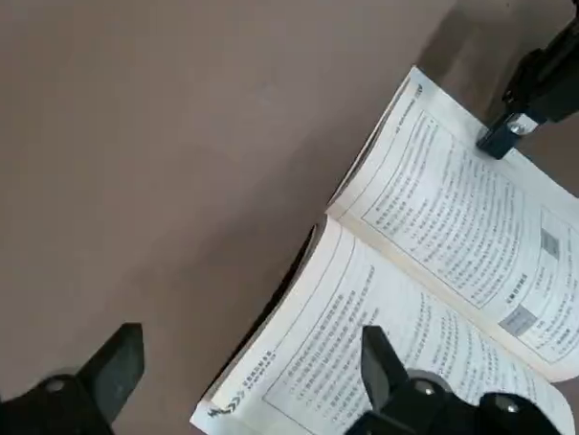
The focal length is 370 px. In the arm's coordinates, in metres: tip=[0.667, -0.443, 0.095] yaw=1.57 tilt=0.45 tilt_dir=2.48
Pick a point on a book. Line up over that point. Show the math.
Book: at (443, 243)
Spot straight below the gripper: (223, 317)
Error right in the image ≈ 0.159 m
Error up in the image ≈ 0.051 m
Image right, in the arm's axes = (cos(yaw), sin(yaw)) = (cos(1.57), sin(1.57)) = (0.001, 1.000)
Image up, in the arm's axes = (-sin(yaw), cos(yaw)) = (-1.000, 0.001)
Move = error right × image right + error up × image up = 0.159 × (0.001, 1.000) + 0.051 × (-1.000, 0.001) = (-0.051, 0.159) m
Goal = tip + move = (0.667, -0.443) + (-0.051, 0.159) = (0.616, -0.284) m
Length of the move = √((-0.051)² + 0.159²) = 0.167 m
Lined up already (within 0.02 m)? 0.167 ≥ 0.02, so no
